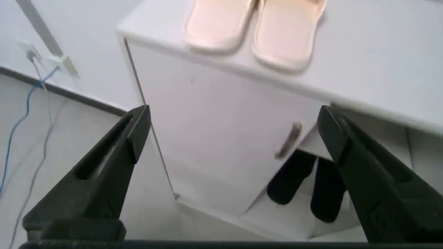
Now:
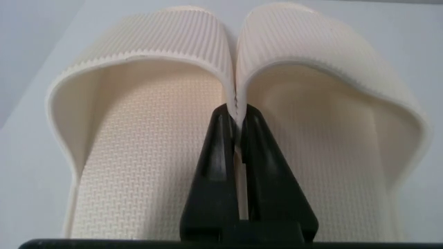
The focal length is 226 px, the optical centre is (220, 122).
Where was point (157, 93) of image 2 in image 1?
out of view
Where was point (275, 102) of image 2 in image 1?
out of view
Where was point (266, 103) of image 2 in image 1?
out of view
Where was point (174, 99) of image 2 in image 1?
out of view
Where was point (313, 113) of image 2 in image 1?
out of view
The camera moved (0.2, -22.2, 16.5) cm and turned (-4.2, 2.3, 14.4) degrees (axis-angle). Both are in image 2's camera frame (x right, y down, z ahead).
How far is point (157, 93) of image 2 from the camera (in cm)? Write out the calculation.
In image 1: out of view, so can't triangulate
Depth by eye ≈ 14.5 cm
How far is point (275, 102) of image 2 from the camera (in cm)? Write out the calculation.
In image 1: out of view, so can't triangulate
Depth by eye ≈ 14.4 cm
